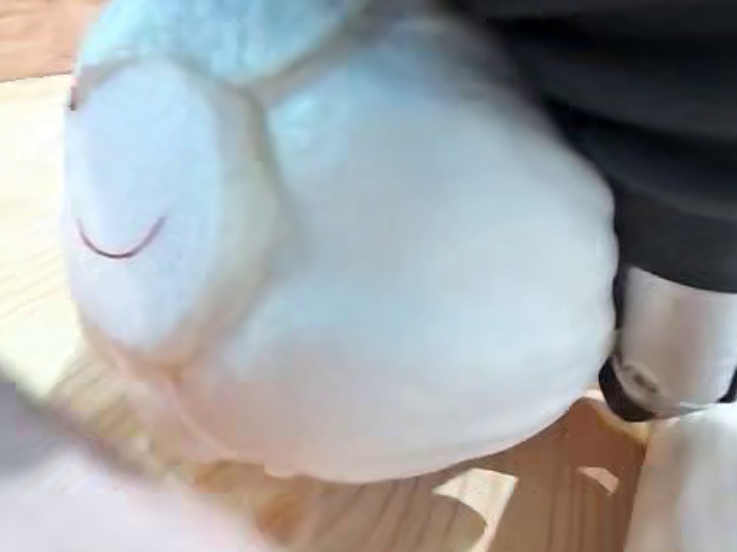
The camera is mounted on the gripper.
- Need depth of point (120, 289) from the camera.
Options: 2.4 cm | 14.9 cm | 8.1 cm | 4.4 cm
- 8.1 cm
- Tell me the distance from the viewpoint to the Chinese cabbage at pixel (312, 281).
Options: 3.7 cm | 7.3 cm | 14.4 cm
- 7.3 cm
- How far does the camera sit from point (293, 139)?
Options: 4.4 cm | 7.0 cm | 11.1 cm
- 7.0 cm
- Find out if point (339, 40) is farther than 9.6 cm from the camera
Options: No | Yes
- No
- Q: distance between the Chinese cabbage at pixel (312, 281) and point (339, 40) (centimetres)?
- 3.2 cm
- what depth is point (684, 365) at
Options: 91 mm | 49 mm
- 91 mm
